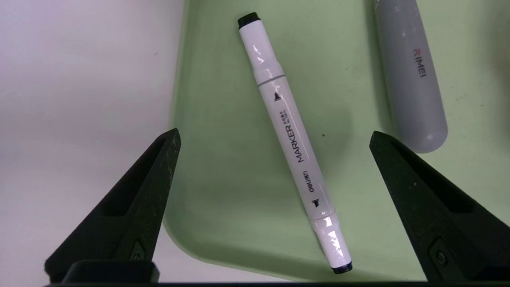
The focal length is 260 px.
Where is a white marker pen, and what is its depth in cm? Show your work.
Position in the image: (269, 76)
Edge pixels: (282, 148), (308, 138)
Size in pixels = √((308 - 282)² + (148 - 138)²) = 28 px
Real size ≈ 1.5 cm
Distance = focal length · real size / size in pixels = 260 · 1.5 / 28 = 13.9 cm
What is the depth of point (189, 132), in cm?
15.8
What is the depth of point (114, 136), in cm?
16.5
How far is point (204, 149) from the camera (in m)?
0.159
